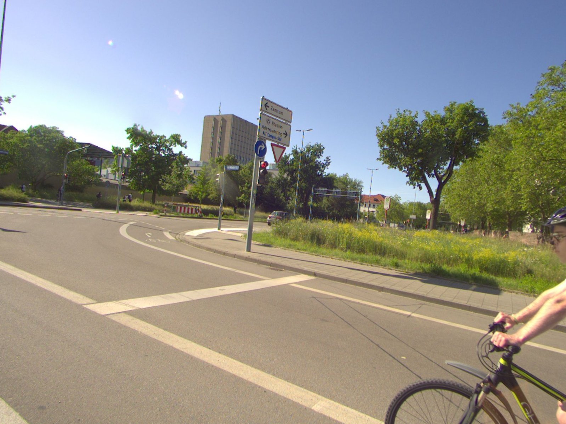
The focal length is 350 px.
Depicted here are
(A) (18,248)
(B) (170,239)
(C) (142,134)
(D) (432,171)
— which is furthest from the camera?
(C) (142,134)

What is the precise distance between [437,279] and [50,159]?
41938mm

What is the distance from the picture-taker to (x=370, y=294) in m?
8.23

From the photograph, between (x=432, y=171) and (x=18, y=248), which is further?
(x=432, y=171)

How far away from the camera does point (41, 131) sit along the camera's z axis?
40881 millimetres

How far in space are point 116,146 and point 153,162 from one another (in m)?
6.89

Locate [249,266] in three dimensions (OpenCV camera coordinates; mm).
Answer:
(-972, 1531, 10230)

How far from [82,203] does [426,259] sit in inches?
1694

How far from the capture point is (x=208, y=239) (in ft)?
49.7

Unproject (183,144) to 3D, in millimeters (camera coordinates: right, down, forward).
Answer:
(-15736, -10330, 56379)

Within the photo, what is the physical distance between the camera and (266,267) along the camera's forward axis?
1040 centimetres

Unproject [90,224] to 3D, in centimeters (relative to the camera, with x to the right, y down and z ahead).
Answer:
(-859, 55, 1592)

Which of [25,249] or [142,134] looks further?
[142,134]

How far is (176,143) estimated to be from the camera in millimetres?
56054

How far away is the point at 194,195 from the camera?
7314 cm

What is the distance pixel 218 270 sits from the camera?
8.82 metres

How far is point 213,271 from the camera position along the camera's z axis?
870 centimetres

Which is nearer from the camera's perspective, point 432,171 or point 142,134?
point 432,171

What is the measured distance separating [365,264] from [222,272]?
5.45m

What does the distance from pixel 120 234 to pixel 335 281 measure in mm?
9282

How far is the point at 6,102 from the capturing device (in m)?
60.6

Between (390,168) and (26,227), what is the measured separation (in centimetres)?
2407

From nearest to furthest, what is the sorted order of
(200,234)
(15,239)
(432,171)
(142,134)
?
1. (15,239)
2. (200,234)
3. (432,171)
4. (142,134)
